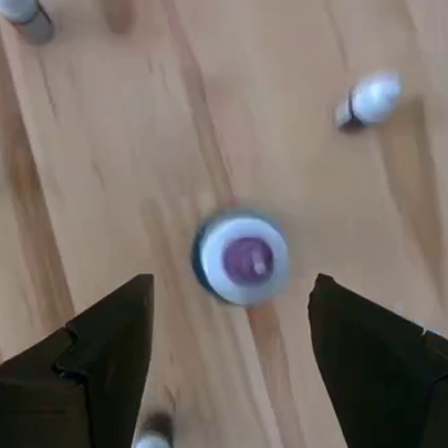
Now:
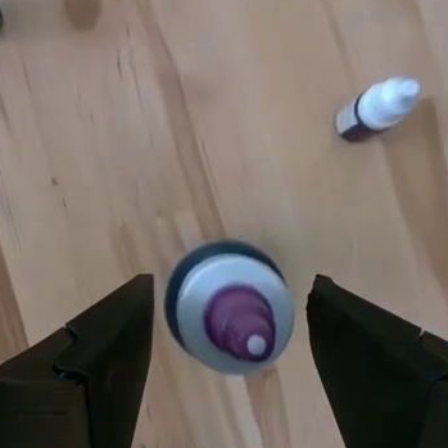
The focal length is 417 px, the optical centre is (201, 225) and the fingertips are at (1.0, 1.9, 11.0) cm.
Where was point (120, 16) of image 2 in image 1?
[151, 23]
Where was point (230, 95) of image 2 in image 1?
[244, 91]
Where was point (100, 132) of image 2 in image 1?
[134, 124]
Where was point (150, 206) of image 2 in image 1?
[176, 187]
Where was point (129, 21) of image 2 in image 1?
[159, 28]
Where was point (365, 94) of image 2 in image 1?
[358, 92]
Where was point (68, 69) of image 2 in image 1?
[108, 70]
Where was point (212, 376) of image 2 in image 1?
[222, 317]
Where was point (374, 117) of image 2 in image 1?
[365, 113]
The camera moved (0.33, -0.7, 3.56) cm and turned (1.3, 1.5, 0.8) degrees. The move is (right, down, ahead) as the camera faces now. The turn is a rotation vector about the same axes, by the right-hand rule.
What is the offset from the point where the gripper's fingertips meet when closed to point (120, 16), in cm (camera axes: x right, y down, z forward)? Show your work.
Match in image 1: (151, 23)
Lens distortion: small
Without the rotation = (151, 23) rotated by (-1.3, -1.5, -0.8) degrees = (138, 35)
Parallax in y = 35 - 16 = 19 px
Pixels from centre = 35 - 225 = -190 px
Depth = (focal length * move down - pixels from centre * move ahead) / parallax = (417 * (-0.7) - (-190) * 3.56) / 19 = (-291.9 - (-676.4)) / 19 = 384.5 / 19 = 20.2 cm
Right of the camera: about -4.0 cm
Down from the camera: about -10.3 cm
From the fingertips = (right, down, depth) - fingertips = (-4.0, -10.3, 20.2) - (1.0, 1.9, 11.0) = (-5.0, -12.2, 9.2) cm
Would closing now pinch that exact spot? no
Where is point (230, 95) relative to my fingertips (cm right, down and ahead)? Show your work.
Match in image 1: (244, 91)
Lens distortion: small
Without the rotation = (244, 91) rotated by (-1.3, -1.5, -0.8) degrees = (231, 101)
Parallax in y = 101 - 95 = 6 px, too small to triangulate
Depth: about 20.0 cm
Right of the camera = (x - centre x) * depth / focal length = (230 - 201) * 20.0 / 417 = 1.4 cm
Down from the camera = (y - centre y) * depth / focal length = (95 - 225) * 20.0 / 417 = -6.2 cm
From the fingertips = (right, down, depth) - fingertips = (1.4, -6.2, 20.0) - (1.0, 1.9, 11.0) = (0.4, -8.1, 9.0) cm
Would closing now pinch that exact spot? no
